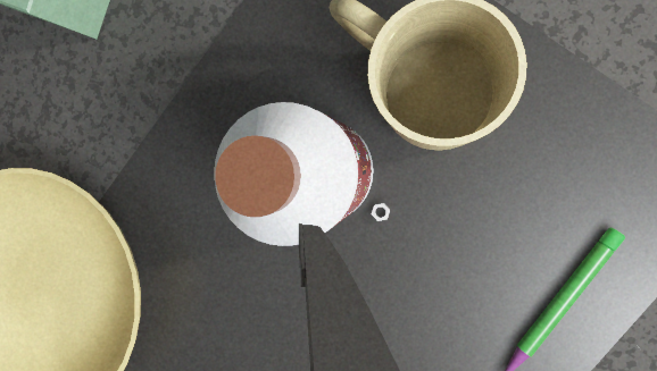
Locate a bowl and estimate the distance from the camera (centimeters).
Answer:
(25, 298), 40.7 centimeters

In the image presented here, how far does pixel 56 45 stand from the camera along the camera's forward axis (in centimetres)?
40.3

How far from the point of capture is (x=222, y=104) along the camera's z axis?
1.266ft

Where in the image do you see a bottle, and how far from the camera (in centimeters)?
(282, 174), 22.3 centimeters

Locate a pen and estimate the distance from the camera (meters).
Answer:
(565,298), 0.352 meters

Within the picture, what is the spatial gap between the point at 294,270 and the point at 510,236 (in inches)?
5.05

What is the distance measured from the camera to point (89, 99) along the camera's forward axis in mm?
401

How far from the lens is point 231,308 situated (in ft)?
1.280

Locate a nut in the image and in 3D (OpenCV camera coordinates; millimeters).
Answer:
(374, 212), at (27, 16, 370)

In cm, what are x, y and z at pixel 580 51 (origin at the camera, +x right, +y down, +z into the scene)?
(14.1, -7.6, 35.6)

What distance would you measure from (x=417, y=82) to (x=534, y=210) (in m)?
0.099

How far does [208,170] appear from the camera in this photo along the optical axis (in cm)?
38.9

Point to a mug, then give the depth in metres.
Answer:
[439, 66], 0.362 metres

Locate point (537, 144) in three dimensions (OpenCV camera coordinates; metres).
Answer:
(0.118, -0.024, 0.360)

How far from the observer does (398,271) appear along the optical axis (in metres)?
0.374

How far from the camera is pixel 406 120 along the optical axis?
1.201 feet

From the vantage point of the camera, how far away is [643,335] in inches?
14.09
